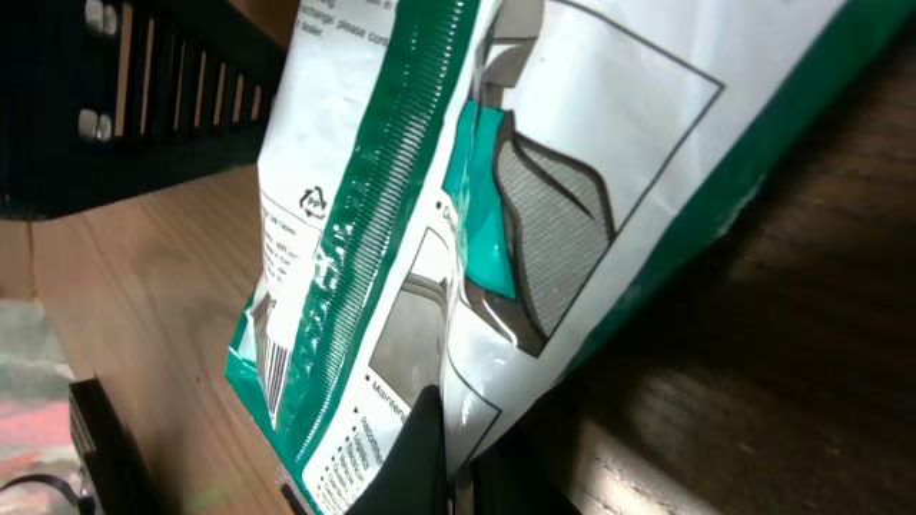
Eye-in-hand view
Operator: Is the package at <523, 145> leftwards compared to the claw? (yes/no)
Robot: No.
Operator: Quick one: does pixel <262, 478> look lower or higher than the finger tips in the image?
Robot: Lower.
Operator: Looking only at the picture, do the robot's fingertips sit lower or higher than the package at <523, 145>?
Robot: Lower.
